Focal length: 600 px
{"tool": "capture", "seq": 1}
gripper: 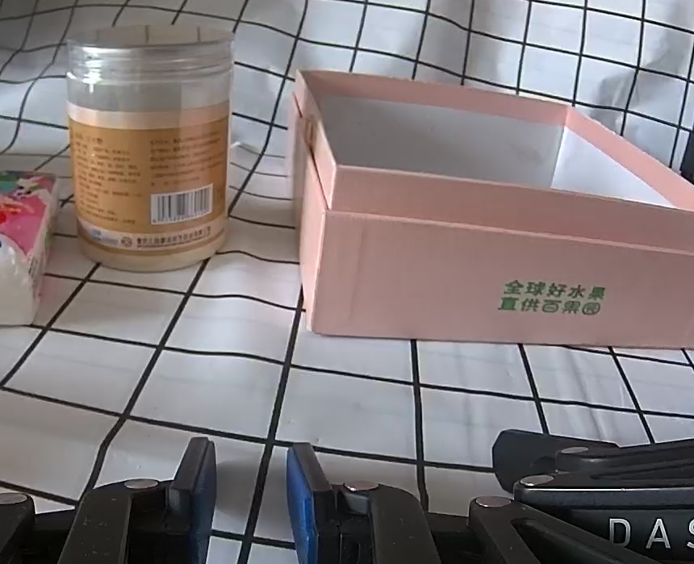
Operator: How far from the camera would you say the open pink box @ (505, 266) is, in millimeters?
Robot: 224 millimeters.
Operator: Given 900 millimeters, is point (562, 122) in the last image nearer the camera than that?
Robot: Yes.
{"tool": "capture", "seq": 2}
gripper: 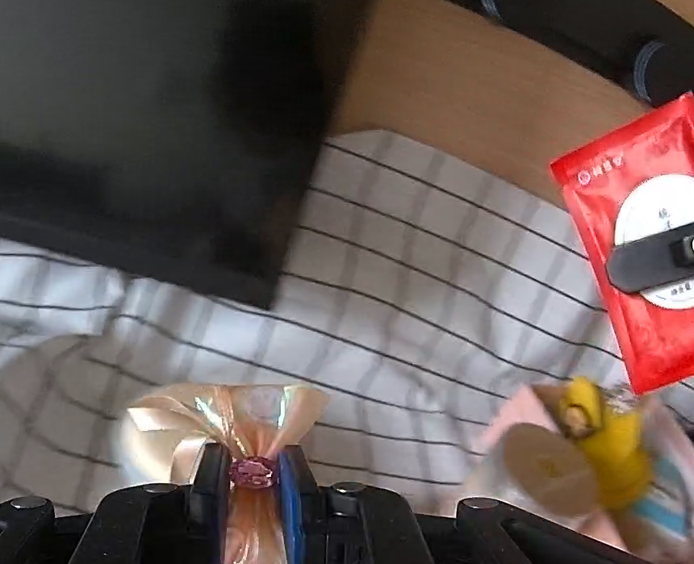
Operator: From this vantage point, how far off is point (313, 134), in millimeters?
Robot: 340 millimeters.
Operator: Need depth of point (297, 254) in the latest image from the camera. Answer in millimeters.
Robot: 474 millimeters.
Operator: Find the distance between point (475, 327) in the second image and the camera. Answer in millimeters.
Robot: 525 millimeters.
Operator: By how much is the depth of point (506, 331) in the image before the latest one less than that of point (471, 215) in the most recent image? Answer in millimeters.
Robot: 266 millimeters.
